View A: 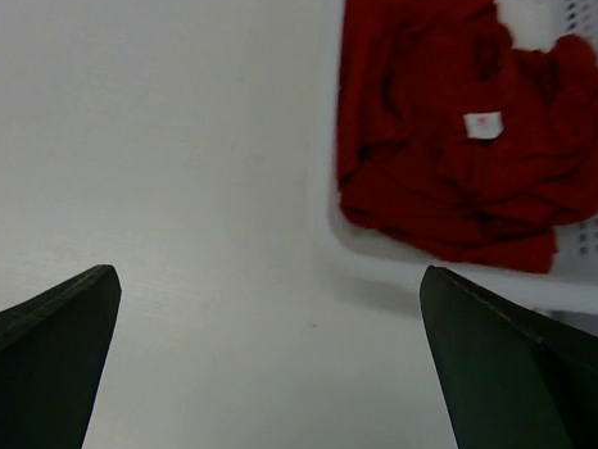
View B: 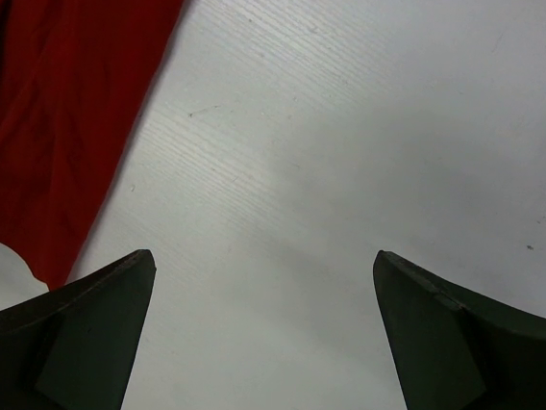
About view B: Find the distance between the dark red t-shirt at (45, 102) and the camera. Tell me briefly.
Close to 0.250 m.
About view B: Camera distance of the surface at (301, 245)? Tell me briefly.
Roughly 0.248 m.
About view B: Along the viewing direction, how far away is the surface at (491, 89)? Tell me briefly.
0.204 m or so.
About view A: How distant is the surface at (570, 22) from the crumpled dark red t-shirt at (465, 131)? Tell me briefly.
Close to 0.171 m.
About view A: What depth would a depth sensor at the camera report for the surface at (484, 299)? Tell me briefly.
0.114 m.
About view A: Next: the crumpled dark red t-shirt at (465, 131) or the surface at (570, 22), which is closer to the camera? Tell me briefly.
The crumpled dark red t-shirt at (465, 131) is closer to the camera.
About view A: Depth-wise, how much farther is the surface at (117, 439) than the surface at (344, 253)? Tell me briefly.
The surface at (117, 439) sits 0.057 m further back.
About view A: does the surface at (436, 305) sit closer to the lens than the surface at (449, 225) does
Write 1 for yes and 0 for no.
1
